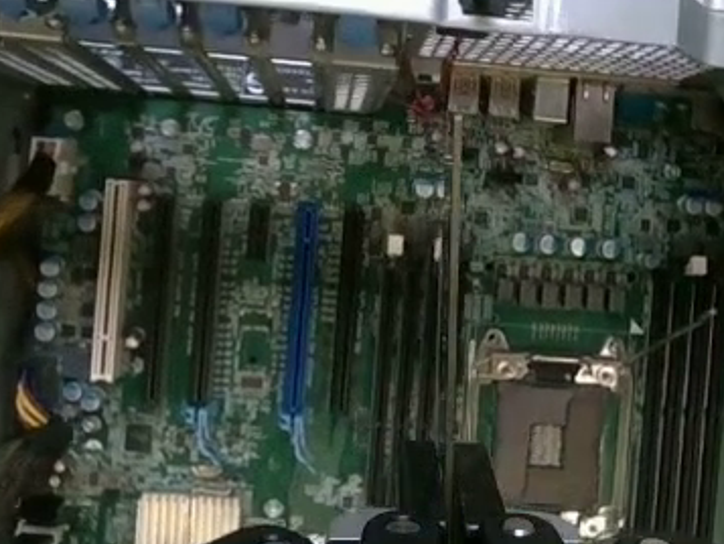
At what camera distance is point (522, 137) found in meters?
0.359

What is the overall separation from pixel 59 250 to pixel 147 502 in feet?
0.381

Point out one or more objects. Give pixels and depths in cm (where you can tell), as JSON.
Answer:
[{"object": "green motherboard", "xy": [587, 204], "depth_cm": 36.3}, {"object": "thin strip", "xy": [451, 490]}]

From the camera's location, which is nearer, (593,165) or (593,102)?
(593,102)

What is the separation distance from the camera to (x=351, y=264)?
354 mm

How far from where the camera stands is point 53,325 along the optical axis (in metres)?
0.347

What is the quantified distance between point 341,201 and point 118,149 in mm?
101

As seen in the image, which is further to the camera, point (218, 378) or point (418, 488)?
point (218, 378)

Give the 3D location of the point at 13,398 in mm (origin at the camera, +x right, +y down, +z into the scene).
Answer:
(-152, 55, 354)

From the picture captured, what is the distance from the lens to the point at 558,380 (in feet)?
1.197

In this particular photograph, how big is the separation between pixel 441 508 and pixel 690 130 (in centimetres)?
29.9

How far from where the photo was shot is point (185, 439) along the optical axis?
1.184 ft

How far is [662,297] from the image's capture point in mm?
365

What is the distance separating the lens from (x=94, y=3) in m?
0.227

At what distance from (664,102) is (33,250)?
0.287m

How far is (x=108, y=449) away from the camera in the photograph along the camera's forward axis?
0.360 meters

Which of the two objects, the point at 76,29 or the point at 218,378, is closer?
the point at 76,29

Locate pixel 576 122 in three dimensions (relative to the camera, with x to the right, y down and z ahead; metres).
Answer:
(0.090, -0.063, 0.329)
